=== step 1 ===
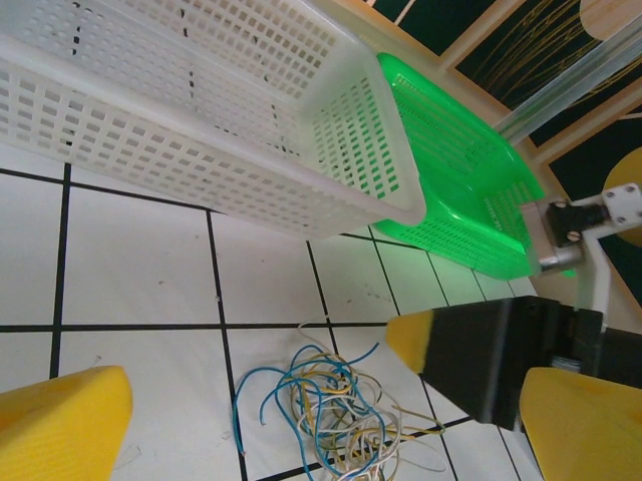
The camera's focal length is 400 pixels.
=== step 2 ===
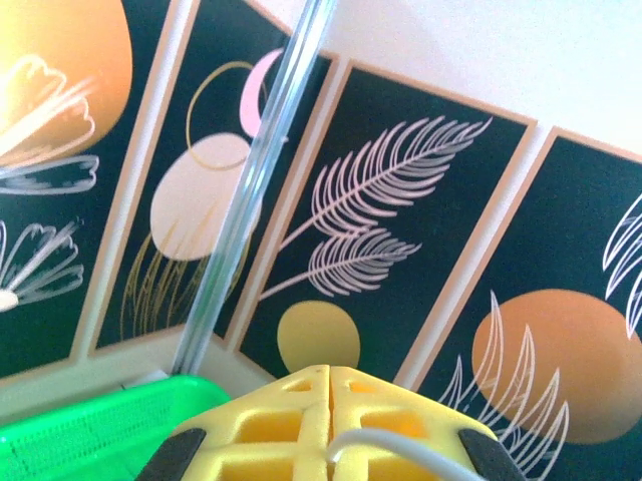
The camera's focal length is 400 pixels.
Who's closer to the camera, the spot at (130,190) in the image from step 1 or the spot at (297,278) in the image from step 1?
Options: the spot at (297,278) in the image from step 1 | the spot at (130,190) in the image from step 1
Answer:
the spot at (130,190) in the image from step 1
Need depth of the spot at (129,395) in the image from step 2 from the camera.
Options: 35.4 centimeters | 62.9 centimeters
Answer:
62.9 centimeters
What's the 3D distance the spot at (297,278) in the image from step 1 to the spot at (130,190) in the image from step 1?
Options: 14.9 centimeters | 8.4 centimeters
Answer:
14.9 centimeters
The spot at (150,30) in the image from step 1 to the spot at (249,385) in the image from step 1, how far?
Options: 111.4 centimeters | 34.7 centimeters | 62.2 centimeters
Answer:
34.7 centimeters
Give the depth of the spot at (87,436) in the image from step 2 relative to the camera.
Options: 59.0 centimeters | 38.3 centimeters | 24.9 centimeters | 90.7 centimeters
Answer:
59.0 centimeters
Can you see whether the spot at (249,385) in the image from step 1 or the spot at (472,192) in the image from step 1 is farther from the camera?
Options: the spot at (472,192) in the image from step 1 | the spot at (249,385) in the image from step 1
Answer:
the spot at (472,192) in the image from step 1
